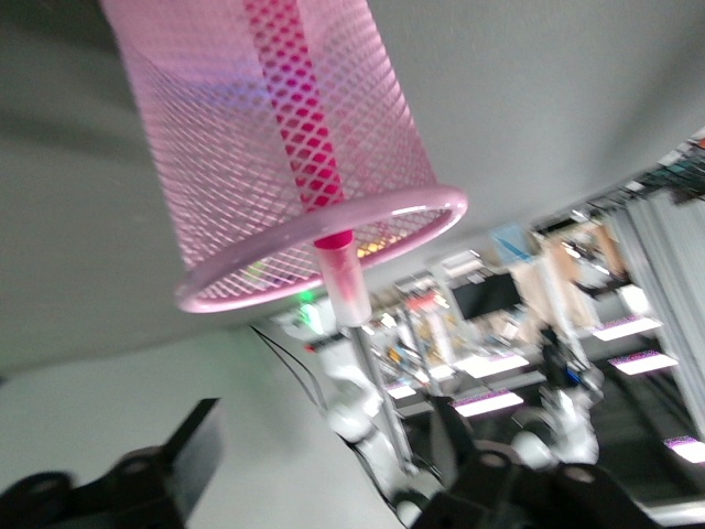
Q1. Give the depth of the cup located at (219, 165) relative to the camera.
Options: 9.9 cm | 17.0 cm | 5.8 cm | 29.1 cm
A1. 9.9 cm

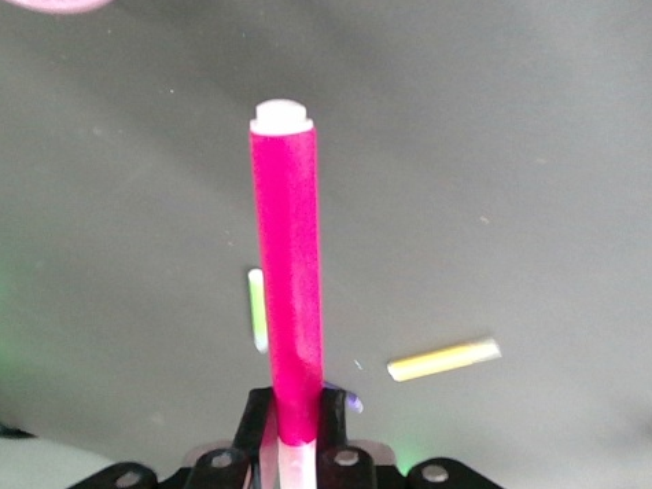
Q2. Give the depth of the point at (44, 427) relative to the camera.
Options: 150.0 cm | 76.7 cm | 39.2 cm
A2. 76.7 cm

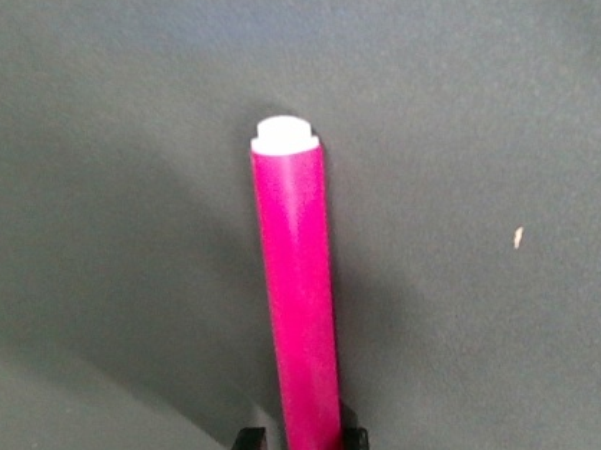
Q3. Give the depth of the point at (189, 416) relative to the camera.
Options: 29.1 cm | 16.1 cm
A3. 16.1 cm

